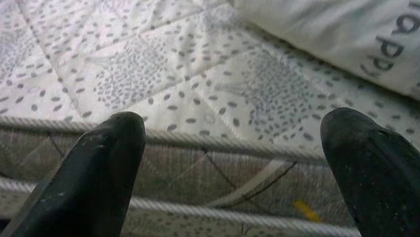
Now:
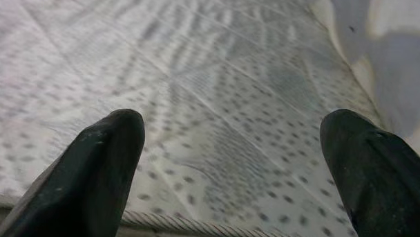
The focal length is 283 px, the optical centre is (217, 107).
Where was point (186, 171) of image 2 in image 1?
[229, 97]
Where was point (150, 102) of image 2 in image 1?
[188, 35]
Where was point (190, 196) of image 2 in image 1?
[235, 119]
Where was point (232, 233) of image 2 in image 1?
[276, 150]
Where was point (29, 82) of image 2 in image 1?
[69, 21]
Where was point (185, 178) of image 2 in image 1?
[228, 103]
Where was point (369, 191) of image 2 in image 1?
on the gripper
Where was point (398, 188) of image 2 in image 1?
on the gripper
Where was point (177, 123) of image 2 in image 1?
[217, 52]
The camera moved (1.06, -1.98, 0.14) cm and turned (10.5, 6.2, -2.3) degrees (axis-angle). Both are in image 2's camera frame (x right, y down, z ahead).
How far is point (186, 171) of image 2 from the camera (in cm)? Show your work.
Same point in image 1: (229, 97)
Lens distortion: small
With the camera's turn undone = (229, 97) rotated by (-10.5, -6.2, 2.3) degrees = (198, 149)
Disparity in y = 149 − 171 = -22 px
Pixels from centre = 149 − 107 = 42 px
Depth = (focal length × move down − pixels from centre × move ahead) ÷ disparity = (283 × (-1.98) − 42 × 0.14) ÷ (-22) = (-560.34 − 5.88) ÷ (-22) = -566.22 ÷ (-22) = 25.7 cm
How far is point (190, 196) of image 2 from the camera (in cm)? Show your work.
Same point in image 1: (235, 119)
Lens distortion: small
With the camera's turn undone = (235, 119) rotated by (-10.5, -6.2, 2.3) degrees = (203, 172)
Disparity in y = 172 − 196 = -24 px
Pixels from centre = 172 − 107 = 65 px
Depth = (focal length × move down − pixels from centre × move ahead) ÷ disparity = (283 × (-1.98) − 65 × 0.14) ÷ (-24) = (-560.34 − 9.1) ÷ (-24) = -569.44 ÷ (-24) = 23.7 cm
